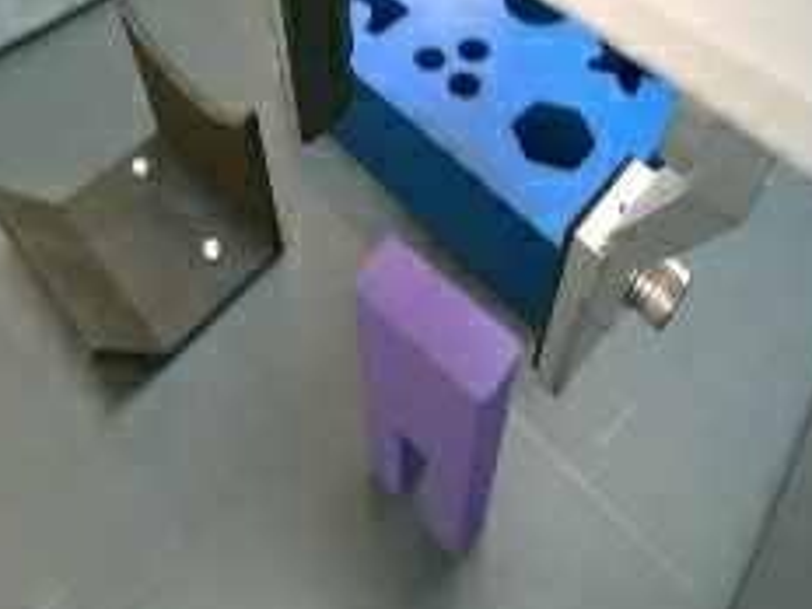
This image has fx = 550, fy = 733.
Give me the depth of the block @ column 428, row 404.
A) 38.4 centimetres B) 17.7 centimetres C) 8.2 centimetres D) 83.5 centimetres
B
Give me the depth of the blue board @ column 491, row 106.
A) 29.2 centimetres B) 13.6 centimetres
A
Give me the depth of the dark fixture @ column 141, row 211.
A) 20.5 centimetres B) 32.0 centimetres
B
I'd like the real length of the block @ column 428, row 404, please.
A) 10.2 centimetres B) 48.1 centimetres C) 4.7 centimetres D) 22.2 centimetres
A
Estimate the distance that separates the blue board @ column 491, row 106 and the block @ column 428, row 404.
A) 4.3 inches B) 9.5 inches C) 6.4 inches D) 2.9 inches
C
